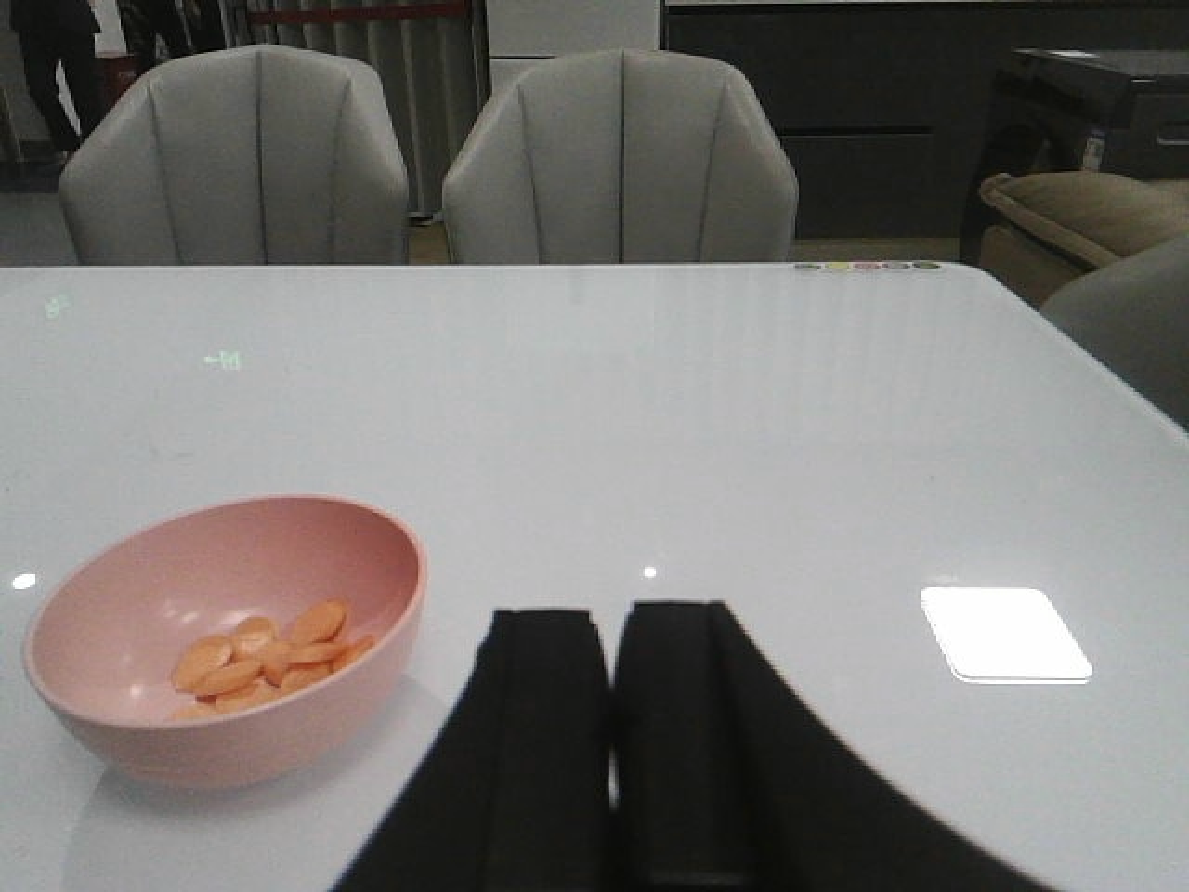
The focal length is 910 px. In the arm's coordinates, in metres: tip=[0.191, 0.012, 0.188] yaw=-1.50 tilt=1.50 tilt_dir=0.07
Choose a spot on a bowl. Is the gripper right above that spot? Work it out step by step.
Bowl: at (242, 742)
Where the gripper would land: (612, 676)
Gap right in the picture ≈ -0.111 m
Gap up in the picture ≈ 0.113 m, after correcting for the viewing angle (in raw pixels, the point is below the landing spot)
Picture right, in the arm's axes = (cos(yaw), sin(yaw)) = (cos(-1.50), sin(-1.50)) = (0.071, -0.997)
Picture up, in the arm's axes = (-sin(yaw), cos(yaw)) = (0.997, 0.071)
Move = gap right × picture right + gap up × picture up = -0.111 × (0.071, -0.997) + 0.113 × (0.997, 0.071) = (0.105, 0.119) m
Target = tip + move = (0.191, 0.012) + (0.105, 0.119) = (0.296, 0.131) m
Distance to move = √(0.105² + 0.119²) = 0.159 m
Lined up (within 0.02 m)? 0.159 ≥ 0.02, so no
